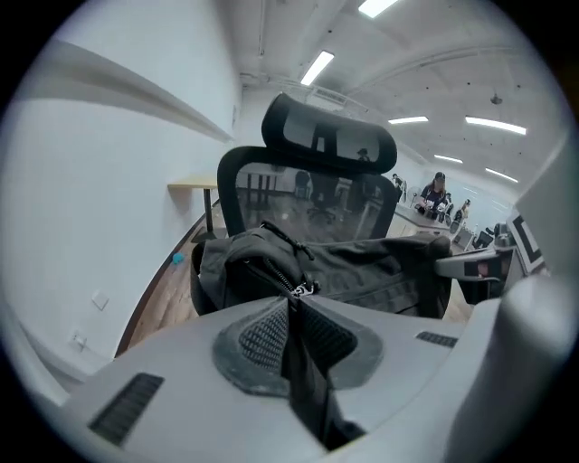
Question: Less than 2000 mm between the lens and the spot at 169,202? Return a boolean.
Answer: true

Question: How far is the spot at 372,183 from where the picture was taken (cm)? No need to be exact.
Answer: 36

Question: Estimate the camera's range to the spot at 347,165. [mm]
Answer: 322

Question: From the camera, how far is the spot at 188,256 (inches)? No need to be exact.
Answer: 47

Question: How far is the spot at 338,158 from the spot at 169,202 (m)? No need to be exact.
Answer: 1.47

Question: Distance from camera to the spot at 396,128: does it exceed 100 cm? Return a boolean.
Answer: true

